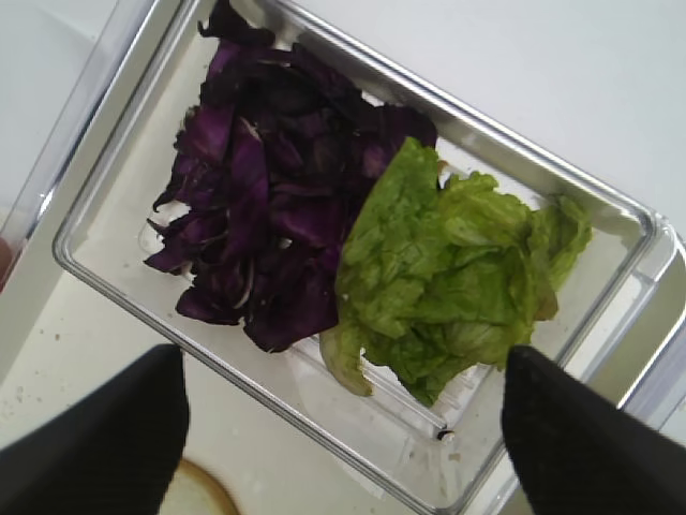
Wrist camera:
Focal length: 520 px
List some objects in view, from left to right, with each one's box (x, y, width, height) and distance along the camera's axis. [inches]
1. clear plastic tray: [0, 0, 155, 259]; 10.3 in
2. clear plastic tray: [55, 0, 622, 513]; 9.5 in
3. purple cabbage: [146, 0, 291, 352]; 8.8 in
4. green lettuce: [320, 138, 271, 268]; 8.1 in

